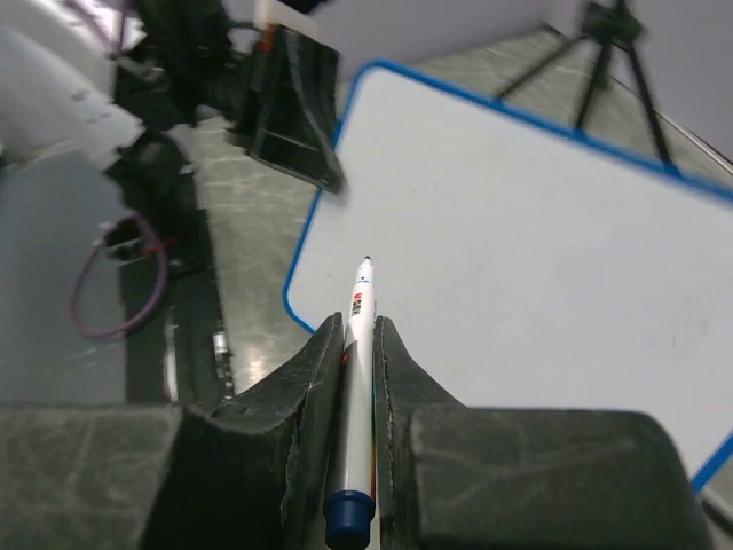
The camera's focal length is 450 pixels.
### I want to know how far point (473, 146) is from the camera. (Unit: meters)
It's about 0.274 m away.

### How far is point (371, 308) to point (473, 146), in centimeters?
It comes to 15.7 cm.

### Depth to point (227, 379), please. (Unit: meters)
Somewhere near 0.507 m.

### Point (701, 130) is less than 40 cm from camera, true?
No

